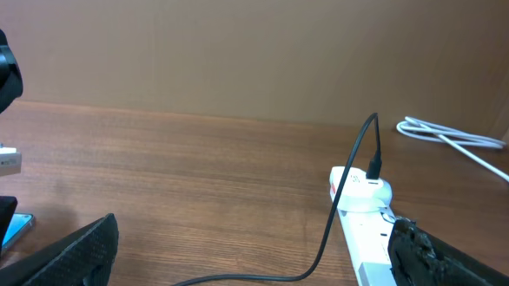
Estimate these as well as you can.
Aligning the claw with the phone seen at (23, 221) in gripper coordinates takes 10.3 inches to the left and 6.1 inches down.
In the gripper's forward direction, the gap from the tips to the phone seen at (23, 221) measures 6.7 inches.
